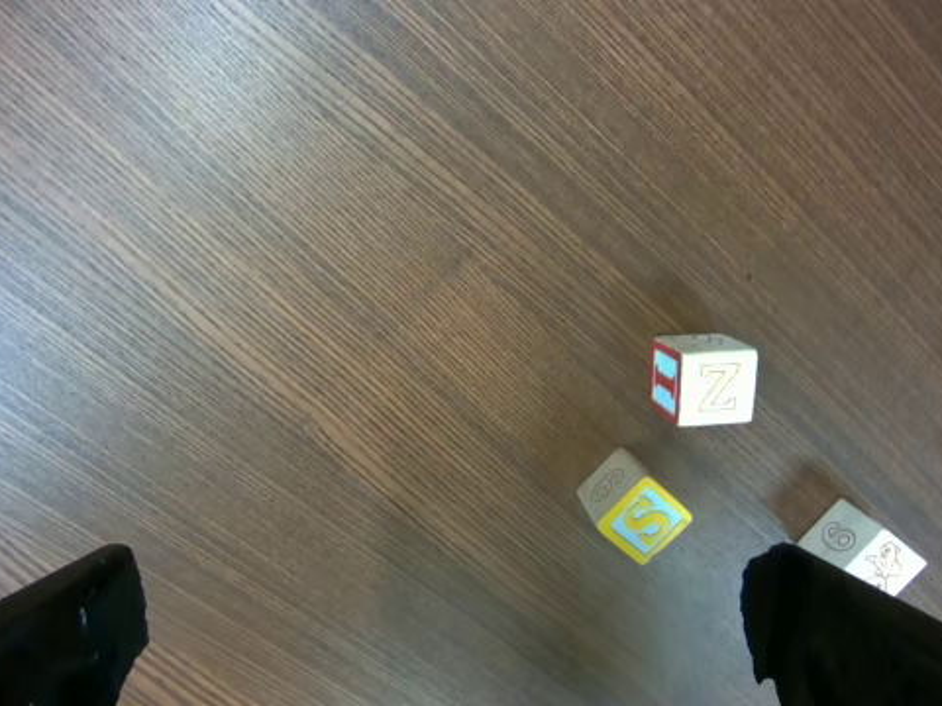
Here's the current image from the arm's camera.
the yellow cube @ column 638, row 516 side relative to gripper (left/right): right
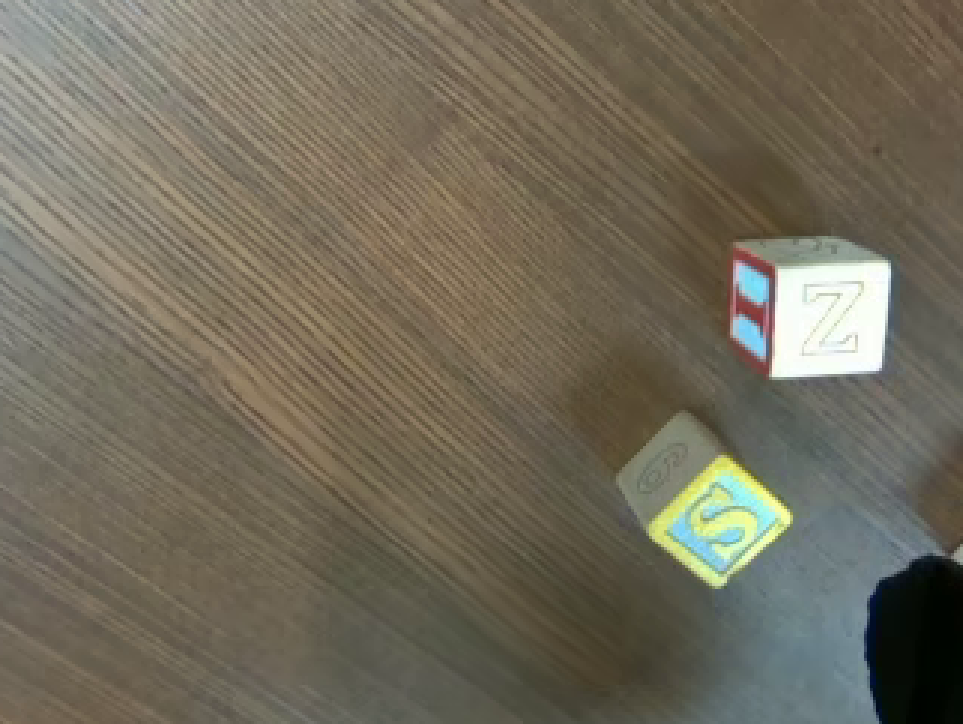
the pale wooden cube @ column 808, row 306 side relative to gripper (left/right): right
